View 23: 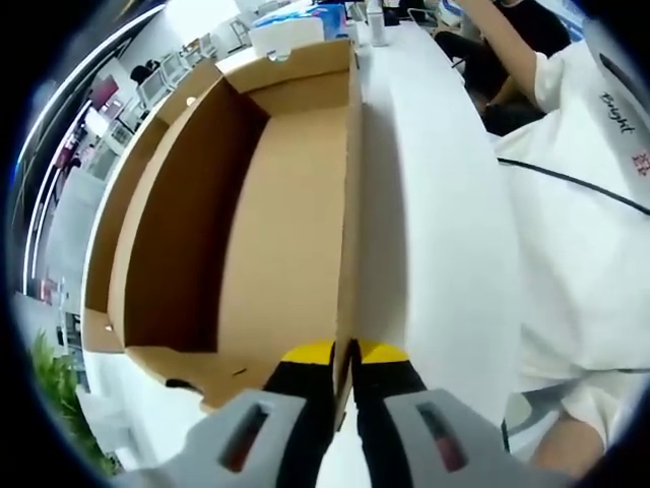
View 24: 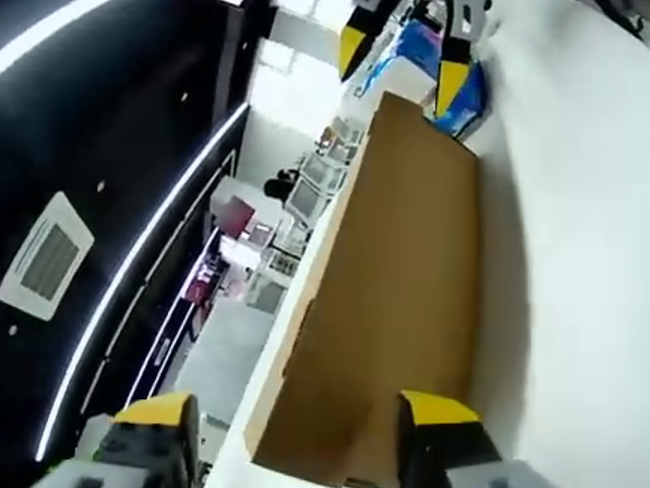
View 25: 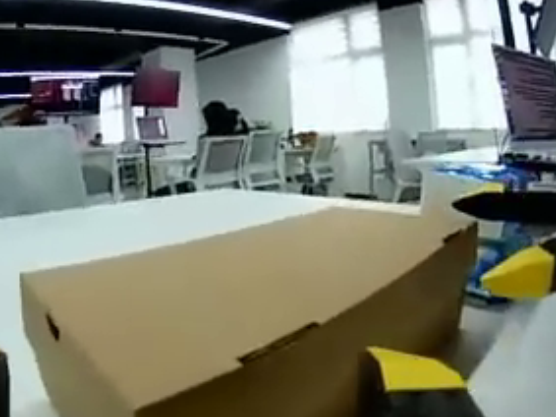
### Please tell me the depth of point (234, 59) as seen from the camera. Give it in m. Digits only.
6.024

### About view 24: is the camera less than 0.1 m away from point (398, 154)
No.

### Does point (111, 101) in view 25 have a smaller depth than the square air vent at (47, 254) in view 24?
No.

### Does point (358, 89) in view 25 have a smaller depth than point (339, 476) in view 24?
No.

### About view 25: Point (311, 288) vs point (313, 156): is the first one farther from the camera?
No.

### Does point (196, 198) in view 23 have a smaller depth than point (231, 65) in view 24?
Yes.

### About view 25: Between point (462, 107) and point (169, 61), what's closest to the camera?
point (462, 107)

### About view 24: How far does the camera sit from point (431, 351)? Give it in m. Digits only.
0.166

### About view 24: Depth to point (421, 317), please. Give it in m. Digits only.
0.172

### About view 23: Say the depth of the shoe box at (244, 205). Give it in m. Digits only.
0.198

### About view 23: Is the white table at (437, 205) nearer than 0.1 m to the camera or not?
No.

